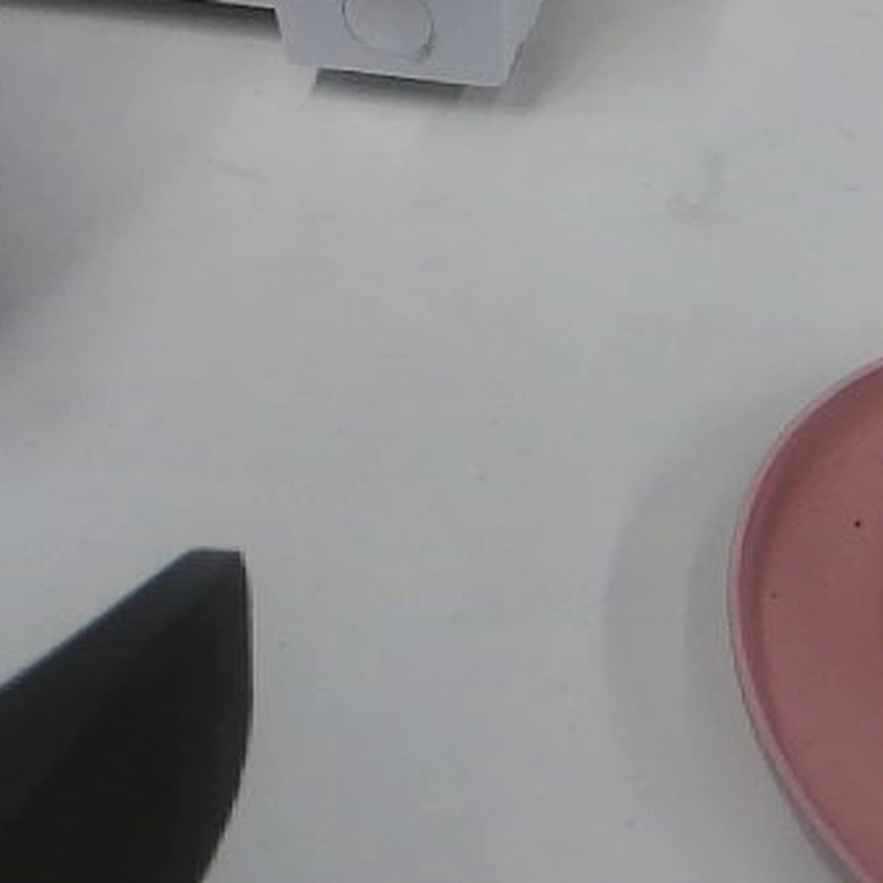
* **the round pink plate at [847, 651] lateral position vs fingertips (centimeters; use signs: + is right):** 6.6
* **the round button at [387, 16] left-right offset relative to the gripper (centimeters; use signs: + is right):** -8.5
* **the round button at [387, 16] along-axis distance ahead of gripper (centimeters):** 41.6
